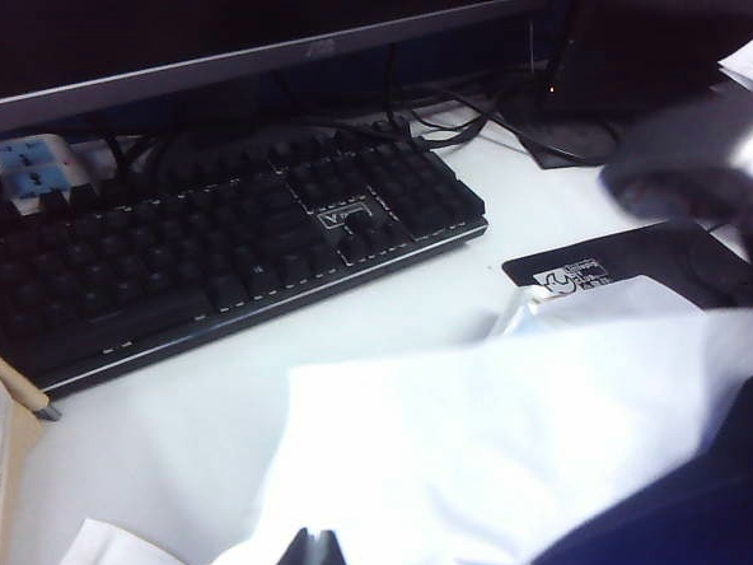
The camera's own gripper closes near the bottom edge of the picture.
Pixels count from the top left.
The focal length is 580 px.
| Euclidean distance to the black keyboard at x=210, y=255 from fingertips (centimeters) | 30.7 |
